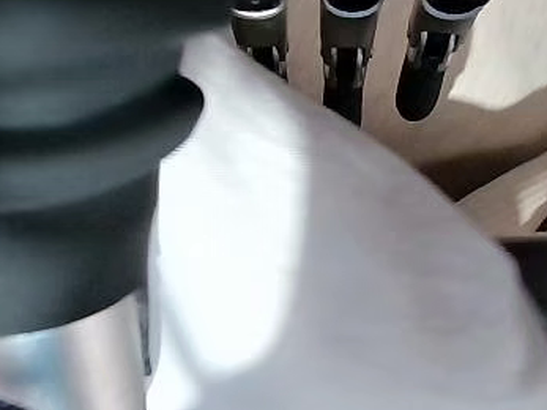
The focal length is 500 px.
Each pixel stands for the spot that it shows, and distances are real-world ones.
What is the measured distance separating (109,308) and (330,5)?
0.099m

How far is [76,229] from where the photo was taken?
74 mm

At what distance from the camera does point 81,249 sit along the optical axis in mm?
76

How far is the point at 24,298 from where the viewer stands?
3.02 inches

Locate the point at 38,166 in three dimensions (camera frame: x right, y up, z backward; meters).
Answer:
(-0.030, 0.005, -0.064)

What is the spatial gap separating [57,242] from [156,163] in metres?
0.019

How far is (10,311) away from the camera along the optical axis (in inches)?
3.06

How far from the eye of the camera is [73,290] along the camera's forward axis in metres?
0.078

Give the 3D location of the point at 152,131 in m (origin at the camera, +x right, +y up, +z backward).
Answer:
(-0.017, 0.010, -0.073)

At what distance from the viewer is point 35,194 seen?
6.6 centimetres

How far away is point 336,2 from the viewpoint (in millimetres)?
139

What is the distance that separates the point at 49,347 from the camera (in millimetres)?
82

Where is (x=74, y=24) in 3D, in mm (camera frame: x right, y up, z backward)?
(-22, 20, -59)

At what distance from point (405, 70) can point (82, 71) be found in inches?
3.97

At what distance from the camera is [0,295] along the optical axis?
0.249 ft
